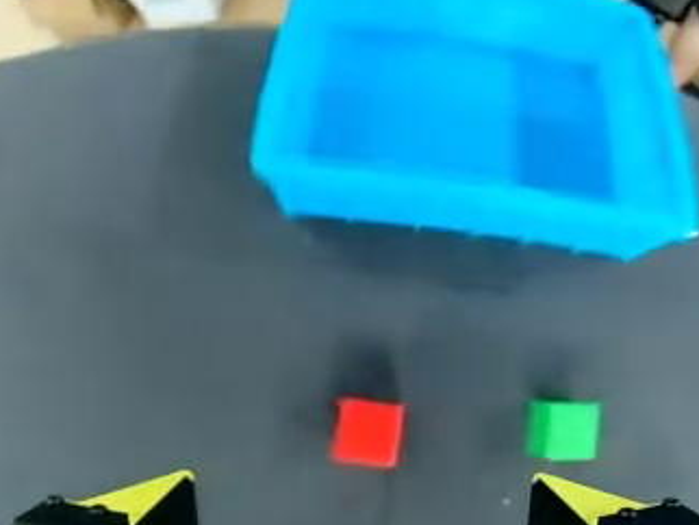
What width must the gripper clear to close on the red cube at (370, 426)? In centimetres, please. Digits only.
3.0

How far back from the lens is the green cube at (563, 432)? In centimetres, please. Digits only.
21.7

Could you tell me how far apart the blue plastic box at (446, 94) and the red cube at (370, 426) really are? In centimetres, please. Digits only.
21.2

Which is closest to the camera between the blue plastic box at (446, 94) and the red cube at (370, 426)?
red cube

